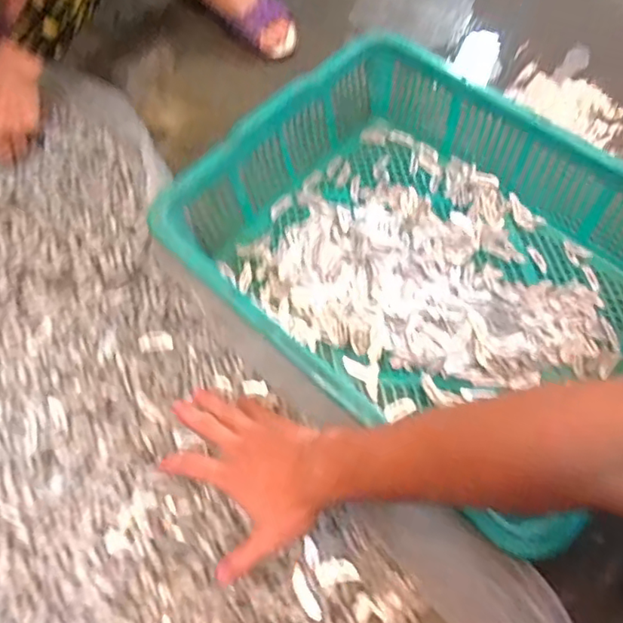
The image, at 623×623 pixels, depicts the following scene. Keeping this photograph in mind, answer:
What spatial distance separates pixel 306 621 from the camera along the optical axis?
1.752 feet

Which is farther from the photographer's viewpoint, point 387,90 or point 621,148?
point 621,148

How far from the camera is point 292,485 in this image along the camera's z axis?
17.80 inches

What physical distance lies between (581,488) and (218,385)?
37.9 centimetres

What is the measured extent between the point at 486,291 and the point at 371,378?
158 millimetres

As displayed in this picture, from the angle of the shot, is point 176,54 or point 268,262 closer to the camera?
point 268,262

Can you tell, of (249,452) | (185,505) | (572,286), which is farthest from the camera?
(572,286)

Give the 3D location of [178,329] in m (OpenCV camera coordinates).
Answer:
(-0.143, 0.018, 0.656)

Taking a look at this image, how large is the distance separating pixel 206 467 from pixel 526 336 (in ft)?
1.118

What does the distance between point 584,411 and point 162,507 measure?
0.399 meters

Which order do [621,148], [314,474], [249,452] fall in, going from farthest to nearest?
1. [621,148]
2. [249,452]
3. [314,474]

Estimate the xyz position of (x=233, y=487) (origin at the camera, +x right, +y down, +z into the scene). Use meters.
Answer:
(-0.061, 0.140, 0.496)

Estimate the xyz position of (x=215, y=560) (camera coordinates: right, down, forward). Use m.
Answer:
(-0.081, 0.212, 0.539)

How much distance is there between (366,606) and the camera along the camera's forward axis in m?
0.538

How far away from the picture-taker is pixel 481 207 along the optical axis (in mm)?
690

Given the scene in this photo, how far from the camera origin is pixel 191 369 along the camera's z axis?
2.064 feet

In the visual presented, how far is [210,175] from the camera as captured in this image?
0.614 metres

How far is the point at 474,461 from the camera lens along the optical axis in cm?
35.0

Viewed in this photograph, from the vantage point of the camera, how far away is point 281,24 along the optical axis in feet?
2.682

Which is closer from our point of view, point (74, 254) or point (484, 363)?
point (484, 363)

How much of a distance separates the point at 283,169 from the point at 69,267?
27.5cm

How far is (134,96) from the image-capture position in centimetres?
77.6

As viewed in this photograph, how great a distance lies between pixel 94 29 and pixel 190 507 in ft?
2.280
